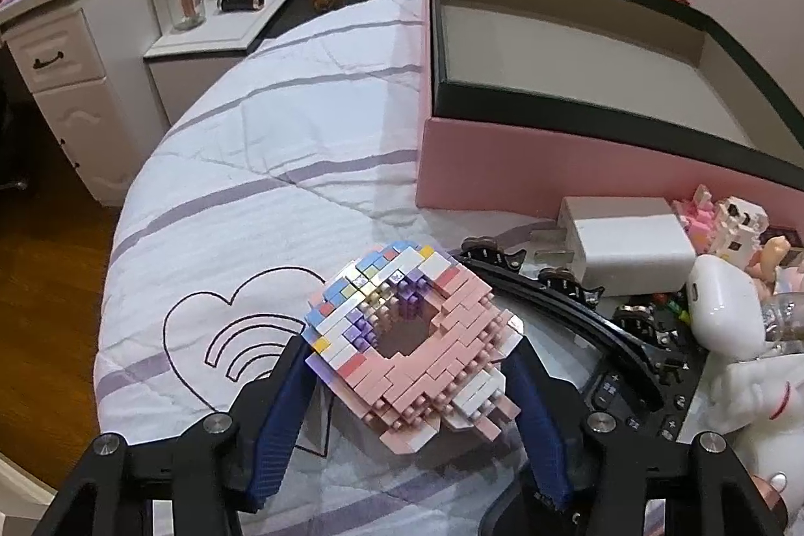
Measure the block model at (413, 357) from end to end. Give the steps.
True size ~ 4.9 cm
Edge pixels: (357, 414), (487, 284)
Size in the image = sqrt((487 - 357)**2 + (414 - 284)**2) = 184 px
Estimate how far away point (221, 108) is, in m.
0.19
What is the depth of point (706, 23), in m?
0.26
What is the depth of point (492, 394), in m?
0.10
